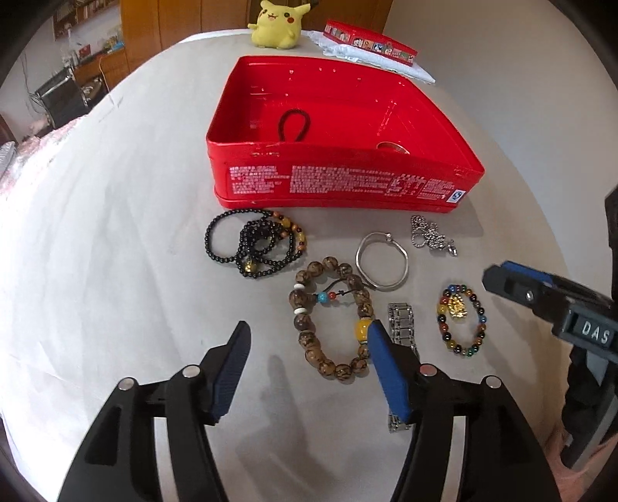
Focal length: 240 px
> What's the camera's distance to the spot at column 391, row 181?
178 mm.
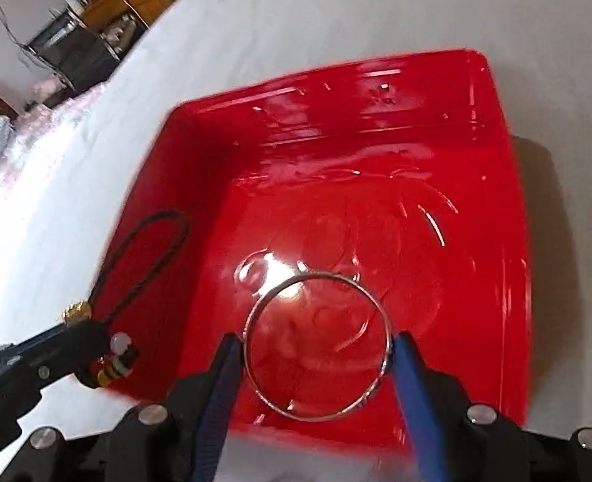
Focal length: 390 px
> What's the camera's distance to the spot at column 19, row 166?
1613 mm.
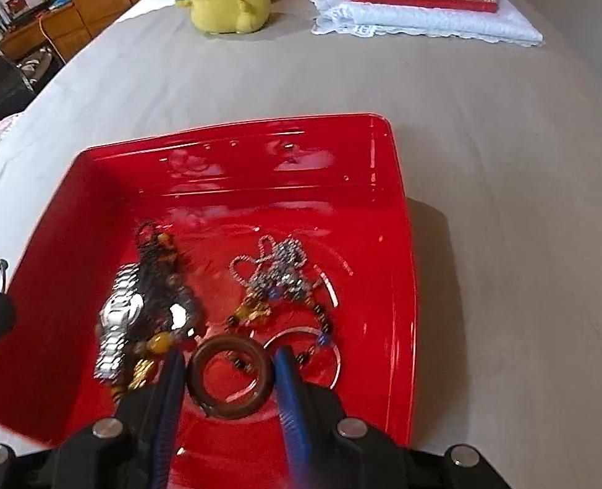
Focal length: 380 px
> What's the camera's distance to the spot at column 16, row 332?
202 mm.
